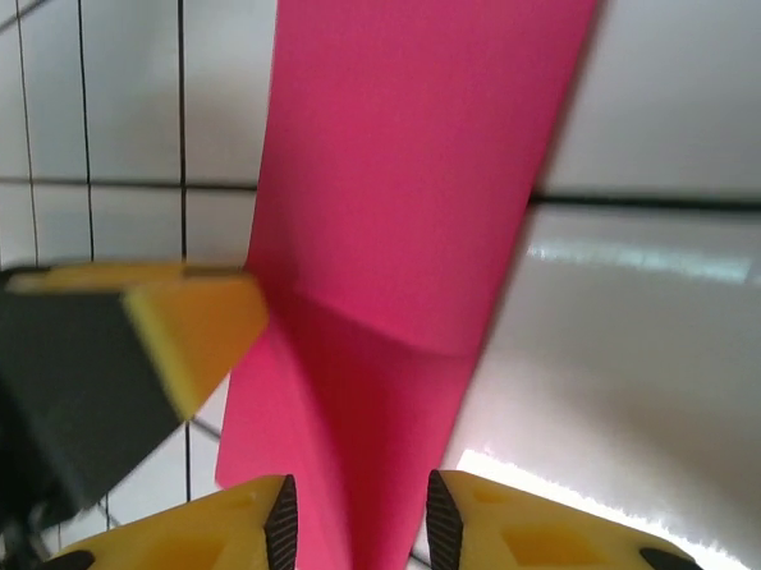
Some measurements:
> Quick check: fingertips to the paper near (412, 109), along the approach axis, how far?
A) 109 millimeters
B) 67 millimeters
B
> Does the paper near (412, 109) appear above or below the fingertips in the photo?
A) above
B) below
A
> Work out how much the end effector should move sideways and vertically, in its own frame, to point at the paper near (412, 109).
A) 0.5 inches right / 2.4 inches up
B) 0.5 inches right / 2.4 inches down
A
